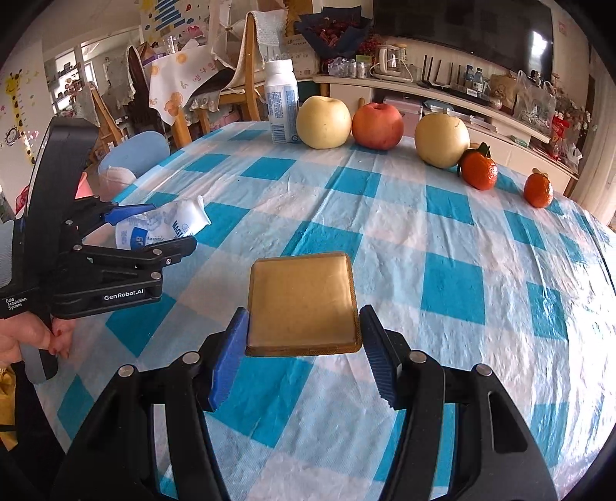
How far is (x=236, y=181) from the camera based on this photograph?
0.267 m

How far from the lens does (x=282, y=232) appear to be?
0.200m

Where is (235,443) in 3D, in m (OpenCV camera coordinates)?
(-0.037, 0.103, 0.092)

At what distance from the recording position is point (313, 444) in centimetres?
9.2

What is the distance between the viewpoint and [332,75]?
40.84 inches

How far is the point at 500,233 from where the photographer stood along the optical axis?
18.3 cm

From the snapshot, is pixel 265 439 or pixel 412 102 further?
pixel 412 102

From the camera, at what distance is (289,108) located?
0.297m

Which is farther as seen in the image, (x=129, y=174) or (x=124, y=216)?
(x=129, y=174)

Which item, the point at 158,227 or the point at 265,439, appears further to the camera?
the point at 158,227

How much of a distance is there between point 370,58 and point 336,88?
30.7cm

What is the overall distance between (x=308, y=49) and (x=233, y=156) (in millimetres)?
1329

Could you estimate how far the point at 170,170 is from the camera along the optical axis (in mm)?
316

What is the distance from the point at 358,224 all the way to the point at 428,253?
6.6cm

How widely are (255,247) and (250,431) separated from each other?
0.138 meters

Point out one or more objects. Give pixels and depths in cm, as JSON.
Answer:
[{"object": "yellow apple", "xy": [323, 123], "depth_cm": 27.4}, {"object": "cap", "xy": [279, 67], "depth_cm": 25.3}, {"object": "red apple", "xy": [377, 125], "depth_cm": 27.3}, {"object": "low cabinet", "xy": [443, 100], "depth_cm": 90.2}]

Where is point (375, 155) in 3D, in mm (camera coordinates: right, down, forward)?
(98, -133, 297)

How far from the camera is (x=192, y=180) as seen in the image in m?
0.282
